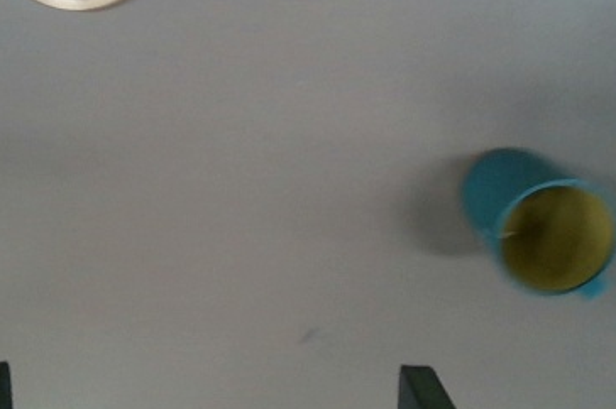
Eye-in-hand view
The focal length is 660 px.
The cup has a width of 0.113 m.
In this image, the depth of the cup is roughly 0.518 m.
